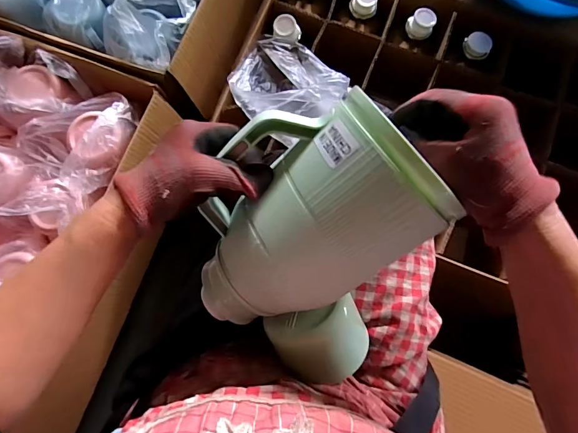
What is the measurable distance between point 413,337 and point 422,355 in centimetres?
3.1

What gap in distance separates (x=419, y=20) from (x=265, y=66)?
29.5 centimetres

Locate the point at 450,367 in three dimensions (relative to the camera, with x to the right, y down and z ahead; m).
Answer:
(0.254, 0.235, 0.620)

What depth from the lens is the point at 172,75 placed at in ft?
1.96

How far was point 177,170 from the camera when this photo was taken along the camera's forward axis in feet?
0.88

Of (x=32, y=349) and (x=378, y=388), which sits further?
(x=378, y=388)

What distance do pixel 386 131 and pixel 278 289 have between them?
0.15m

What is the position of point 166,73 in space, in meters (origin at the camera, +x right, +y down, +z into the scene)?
(-0.200, -0.234, 0.591)

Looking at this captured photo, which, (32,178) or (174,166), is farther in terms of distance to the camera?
(32,178)

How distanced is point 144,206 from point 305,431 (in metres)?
0.19

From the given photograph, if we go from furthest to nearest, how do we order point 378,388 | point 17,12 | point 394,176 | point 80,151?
point 17,12 > point 80,151 > point 378,388 > point 394,176

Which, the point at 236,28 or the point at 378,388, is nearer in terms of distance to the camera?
the point at 378,388

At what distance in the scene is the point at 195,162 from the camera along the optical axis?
26.7 centimetres

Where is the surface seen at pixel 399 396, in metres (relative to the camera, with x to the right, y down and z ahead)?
(0.110, 0.180, 0.396)

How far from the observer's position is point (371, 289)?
0.41 meters

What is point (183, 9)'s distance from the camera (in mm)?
559

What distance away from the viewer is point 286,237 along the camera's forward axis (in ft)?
0.92

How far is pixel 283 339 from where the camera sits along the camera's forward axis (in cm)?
35.6

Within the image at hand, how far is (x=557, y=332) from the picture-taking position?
0.25 meters

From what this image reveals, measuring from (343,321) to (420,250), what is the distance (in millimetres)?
135

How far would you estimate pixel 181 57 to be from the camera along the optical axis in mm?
602

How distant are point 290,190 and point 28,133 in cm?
52.2

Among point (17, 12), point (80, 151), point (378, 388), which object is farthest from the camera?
point (17, 12)
